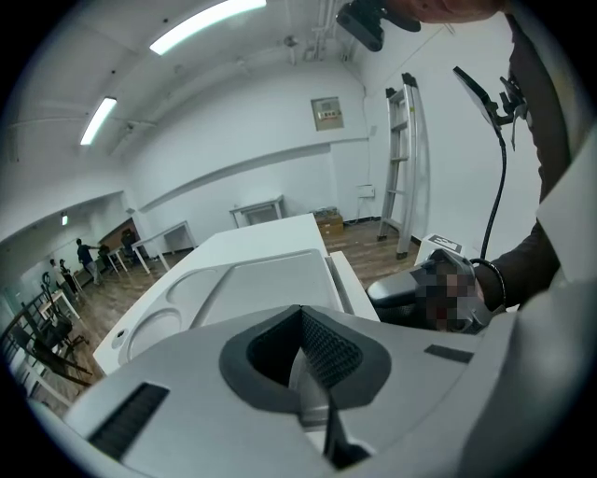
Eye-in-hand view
How far does the surface at (215,303) sit from the surface at (248,169)? Report lengths in m.

The distance is about 2.6 meters.

Find a white table. Give the pixel, then the depth in m.

(275,237), 0.5 meters

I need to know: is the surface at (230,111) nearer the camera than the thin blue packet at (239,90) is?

No thin blue packet in view, so I can't say.

Tell me how far into the scene the surface at (333,201) sits, measured from the camera. Report lengths in m.

Its depth is about 2.5 meters.

Which is farther from the spot the photo was taken from, the grey tray at (261,279) or the surface at (248,113)?

The surface at (248,113) is more distant.

